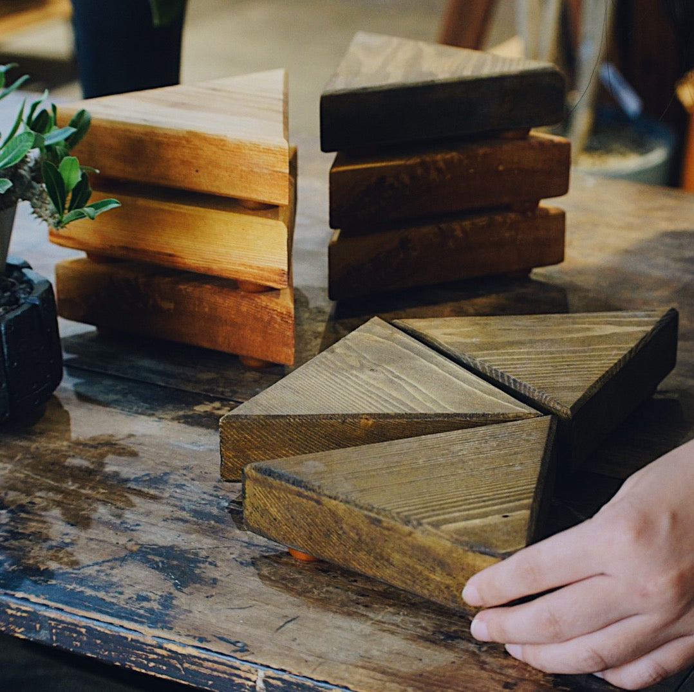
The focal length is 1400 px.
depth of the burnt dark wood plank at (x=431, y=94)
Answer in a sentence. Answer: That's 829 mm.
